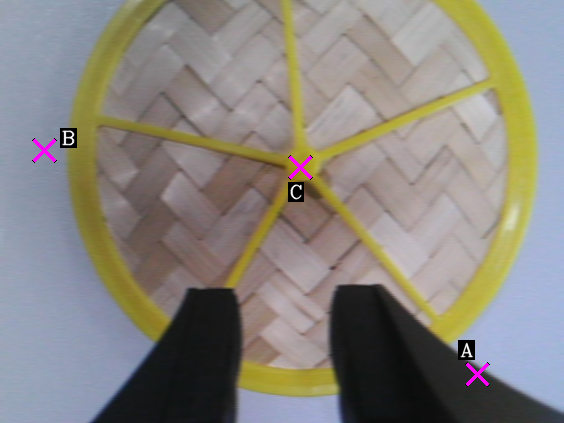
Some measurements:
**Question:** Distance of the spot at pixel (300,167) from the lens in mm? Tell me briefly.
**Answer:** Approximately 181 mm.

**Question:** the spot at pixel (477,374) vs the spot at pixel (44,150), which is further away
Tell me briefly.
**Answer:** Probably the spot at pixel (44,150).

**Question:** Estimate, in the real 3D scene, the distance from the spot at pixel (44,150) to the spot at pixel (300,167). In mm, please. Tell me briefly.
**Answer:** It's about 136 mm.

